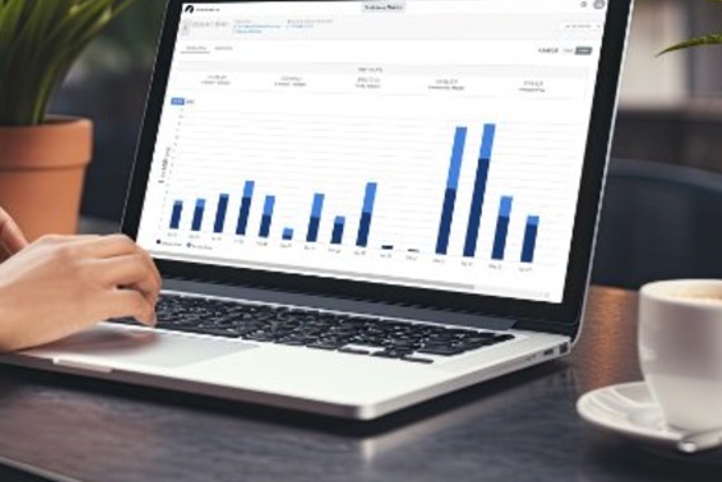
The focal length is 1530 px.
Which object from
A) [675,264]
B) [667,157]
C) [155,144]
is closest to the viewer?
[155,144]

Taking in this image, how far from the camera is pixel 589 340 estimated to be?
110 cm

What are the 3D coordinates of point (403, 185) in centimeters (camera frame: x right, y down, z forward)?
(3, -4, 111)

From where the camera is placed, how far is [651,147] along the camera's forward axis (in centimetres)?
274

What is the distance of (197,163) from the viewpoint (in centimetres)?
121

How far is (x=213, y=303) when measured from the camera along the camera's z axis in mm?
1143

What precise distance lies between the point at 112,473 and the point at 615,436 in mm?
267

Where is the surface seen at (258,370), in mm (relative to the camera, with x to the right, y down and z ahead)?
(-62, 78, 922)

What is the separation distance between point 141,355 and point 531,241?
28 cm

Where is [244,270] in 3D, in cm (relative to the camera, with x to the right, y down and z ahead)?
(-9, 2, 117)

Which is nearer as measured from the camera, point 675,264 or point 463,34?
point 463,34

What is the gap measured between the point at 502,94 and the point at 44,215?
21.3 inches

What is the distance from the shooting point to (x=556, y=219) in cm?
104

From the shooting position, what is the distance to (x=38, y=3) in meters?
1.43

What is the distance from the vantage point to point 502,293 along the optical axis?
3.46ft

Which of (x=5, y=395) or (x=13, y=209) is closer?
(x=5, y=395)

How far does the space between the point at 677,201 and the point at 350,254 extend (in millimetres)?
1011

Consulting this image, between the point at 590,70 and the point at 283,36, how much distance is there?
27 cm

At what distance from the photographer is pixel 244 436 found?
832 millimetres

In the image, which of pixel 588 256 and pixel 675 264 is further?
pixel 675 264

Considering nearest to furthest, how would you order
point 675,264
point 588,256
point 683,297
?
point 683,297
point 588,256
point 675,264

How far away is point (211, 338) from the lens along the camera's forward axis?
39.8 inches

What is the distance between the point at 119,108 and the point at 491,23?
209cm
